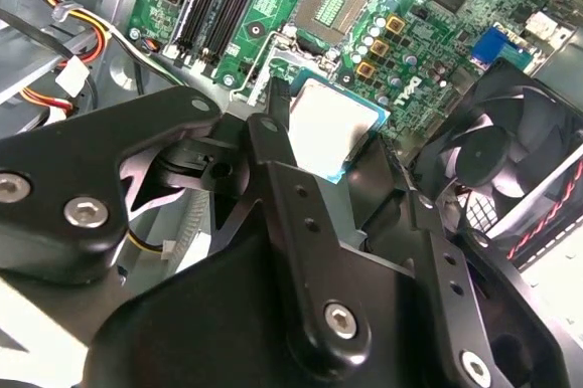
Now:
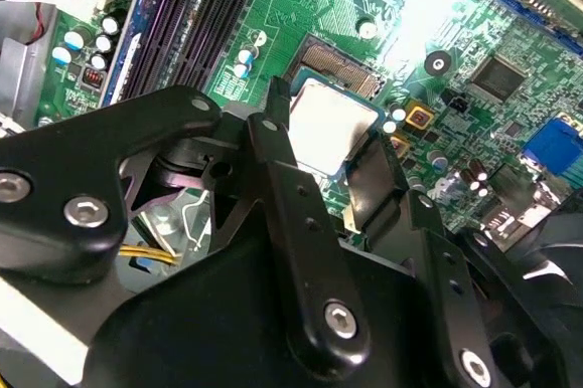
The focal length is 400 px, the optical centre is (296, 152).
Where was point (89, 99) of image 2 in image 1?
[166, 14]
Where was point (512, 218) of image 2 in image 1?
hidden
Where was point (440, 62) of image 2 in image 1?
out of view
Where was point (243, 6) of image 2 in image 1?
out of view
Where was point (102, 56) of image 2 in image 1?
out of view
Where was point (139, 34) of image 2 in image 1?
out of view
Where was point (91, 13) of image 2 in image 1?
out of view
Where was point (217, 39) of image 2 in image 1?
out of view
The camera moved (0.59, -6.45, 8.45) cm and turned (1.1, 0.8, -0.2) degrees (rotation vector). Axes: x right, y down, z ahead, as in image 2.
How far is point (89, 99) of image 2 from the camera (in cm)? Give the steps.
In image 1: (166, 14)
Lens distortion: small
Without the rotation = (166, 14) rotated by (-1.1, -0.8, 0.2) degrees = (161, 21)
Disparity in y = 21 − 99 = -78 px
Pixels from centre = 21 − 152 = -131 px
Depth = (focal length × move down − pixels from centre × move ahead) / disparity = (400 × (-6.45) − (-131) × 8.45) / (-78) = (-2580 − (-1106.95)) / (-78) = -1473.05 / (-78) = 18.9 cm
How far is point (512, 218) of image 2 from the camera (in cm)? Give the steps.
In image 1: hidden, so can't triangulate
Depth by eye ≈ 21.5 cm
